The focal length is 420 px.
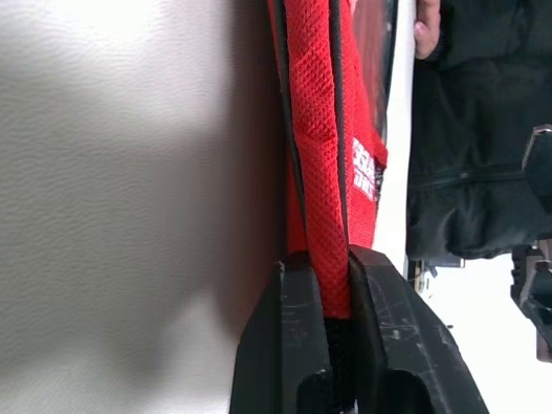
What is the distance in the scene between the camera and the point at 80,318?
7.3 cm

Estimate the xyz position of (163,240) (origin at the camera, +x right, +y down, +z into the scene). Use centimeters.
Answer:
(-2.4, 0.7, 9.0)

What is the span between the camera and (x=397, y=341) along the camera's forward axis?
0.202ft

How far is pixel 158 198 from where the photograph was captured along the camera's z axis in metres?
0.09

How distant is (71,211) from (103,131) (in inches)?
0.61

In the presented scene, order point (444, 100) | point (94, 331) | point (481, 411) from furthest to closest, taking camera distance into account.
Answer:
point (444, 100)
point (94, 331)
point (481, 411)

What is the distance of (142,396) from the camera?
0.289 feet

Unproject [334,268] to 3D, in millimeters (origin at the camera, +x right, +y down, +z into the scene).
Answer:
(12, 12, 82)

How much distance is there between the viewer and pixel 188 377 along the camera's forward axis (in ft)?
0.33

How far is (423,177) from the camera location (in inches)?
27.60

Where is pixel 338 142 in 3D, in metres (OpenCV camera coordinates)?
(0.013, -0.013, 0.084)

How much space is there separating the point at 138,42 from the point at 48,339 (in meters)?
0.06

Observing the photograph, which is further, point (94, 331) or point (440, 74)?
point (440, 74)

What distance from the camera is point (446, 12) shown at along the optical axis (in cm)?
69.7

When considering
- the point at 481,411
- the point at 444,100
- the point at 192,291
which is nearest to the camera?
the point at 481,411

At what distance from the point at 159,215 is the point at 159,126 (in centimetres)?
1.9

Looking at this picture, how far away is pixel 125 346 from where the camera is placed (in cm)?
8.3

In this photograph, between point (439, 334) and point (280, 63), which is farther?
point (280, 63)

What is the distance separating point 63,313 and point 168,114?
0.04 meters

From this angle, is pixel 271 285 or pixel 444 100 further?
pixel 444 100

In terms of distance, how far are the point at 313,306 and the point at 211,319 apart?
0.05 meters

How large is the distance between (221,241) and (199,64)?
44 mm

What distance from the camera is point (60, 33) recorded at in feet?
0.22
